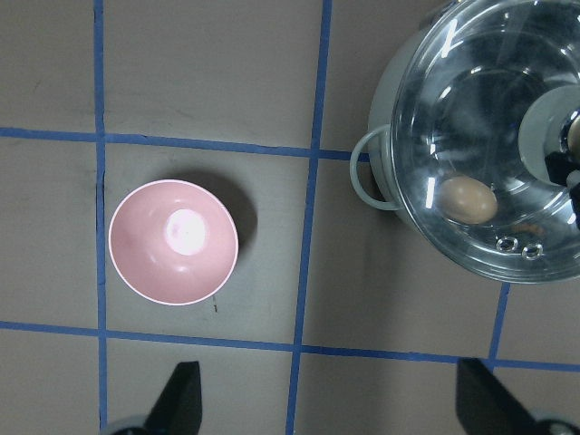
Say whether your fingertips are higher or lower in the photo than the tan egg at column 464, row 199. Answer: Lower
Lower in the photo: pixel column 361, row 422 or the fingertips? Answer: Pixel column 361, row 422
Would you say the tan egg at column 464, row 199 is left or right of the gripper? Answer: right
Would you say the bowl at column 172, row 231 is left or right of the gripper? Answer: left
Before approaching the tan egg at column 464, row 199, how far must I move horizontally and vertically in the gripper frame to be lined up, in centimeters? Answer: right 15.2; up 5.0
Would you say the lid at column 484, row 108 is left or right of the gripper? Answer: right
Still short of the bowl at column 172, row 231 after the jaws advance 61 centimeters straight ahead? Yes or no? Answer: No
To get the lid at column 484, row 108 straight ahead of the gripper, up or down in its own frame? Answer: up
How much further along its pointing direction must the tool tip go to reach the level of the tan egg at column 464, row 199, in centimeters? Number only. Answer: 24.6
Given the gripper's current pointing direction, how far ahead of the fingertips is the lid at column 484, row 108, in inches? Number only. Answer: 10.2
